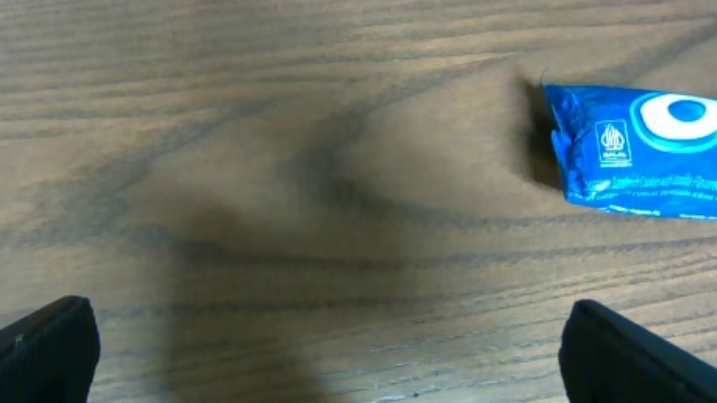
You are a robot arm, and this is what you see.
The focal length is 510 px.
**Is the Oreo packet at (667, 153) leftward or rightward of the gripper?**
right

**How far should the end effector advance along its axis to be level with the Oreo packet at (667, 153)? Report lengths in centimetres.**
approximately 7.9 centimetres

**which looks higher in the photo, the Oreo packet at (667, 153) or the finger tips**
the Oreo packet at (667, 153)

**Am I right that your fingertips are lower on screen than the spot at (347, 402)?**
no

